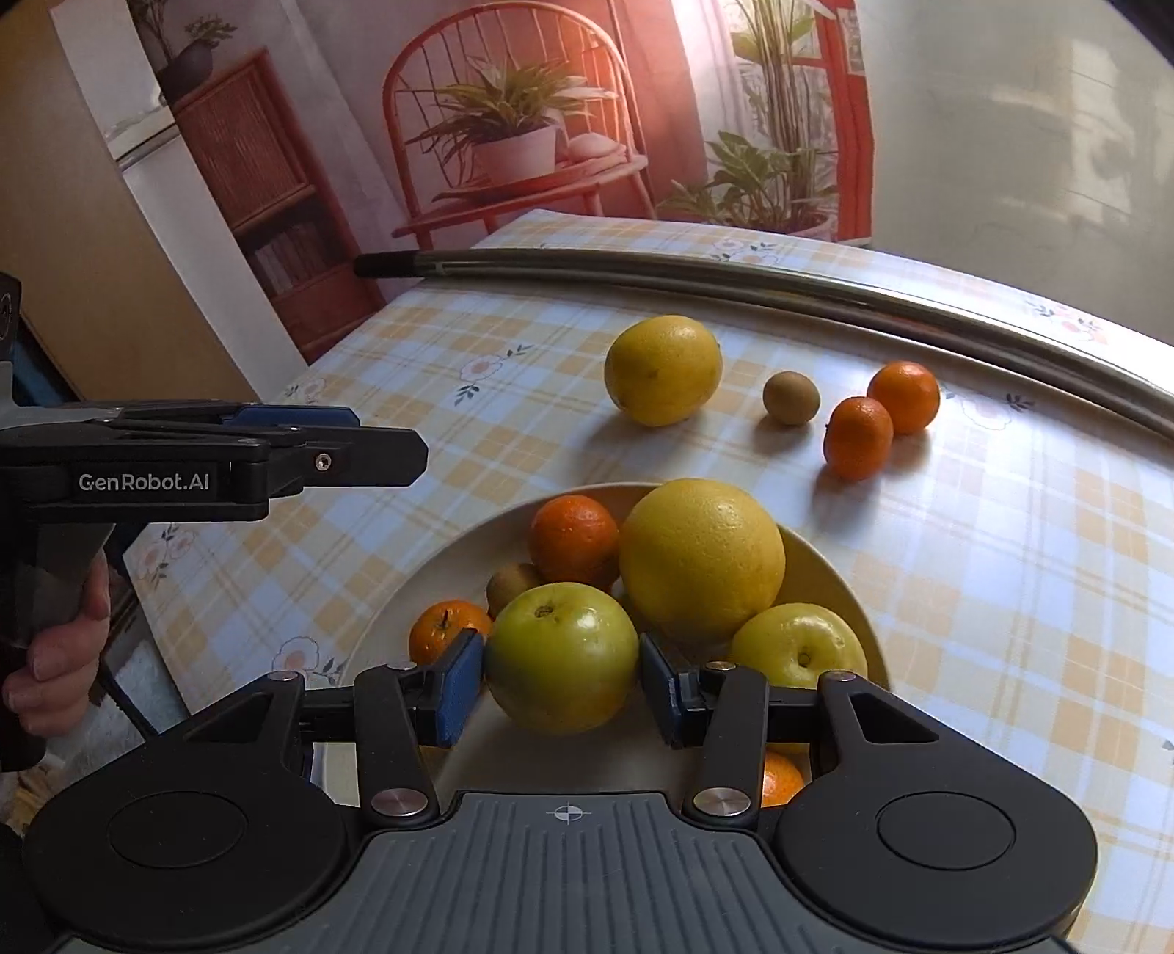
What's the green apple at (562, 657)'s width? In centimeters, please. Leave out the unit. 3.7
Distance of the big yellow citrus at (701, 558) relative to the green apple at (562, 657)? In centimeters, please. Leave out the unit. 6.5
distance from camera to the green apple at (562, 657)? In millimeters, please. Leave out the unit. 121
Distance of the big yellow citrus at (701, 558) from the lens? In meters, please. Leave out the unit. 0.166
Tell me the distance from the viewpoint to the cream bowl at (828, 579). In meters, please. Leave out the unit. 0.173
